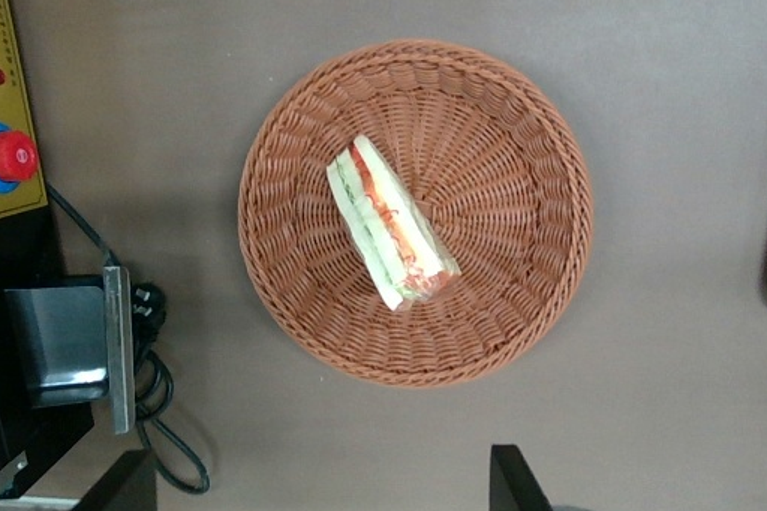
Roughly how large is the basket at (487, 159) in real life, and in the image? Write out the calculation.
Actual size ≈ 29.2 cm
Edges: (238, 213), (590, 213)
Size in pixels = 590 − 238 = 352 px
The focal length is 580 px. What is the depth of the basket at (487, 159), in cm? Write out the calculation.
Depth = focal length × actual size / size in pixels = 580 × 29.2 / 352 = 48.1 cm
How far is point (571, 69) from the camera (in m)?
0.50
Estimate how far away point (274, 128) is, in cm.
46.9
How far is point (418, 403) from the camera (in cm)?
57.8
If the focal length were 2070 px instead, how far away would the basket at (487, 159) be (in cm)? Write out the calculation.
Depth = focal length × actual size / size in pixels = 2070 × 29.2 / 352 = 171.7 cm
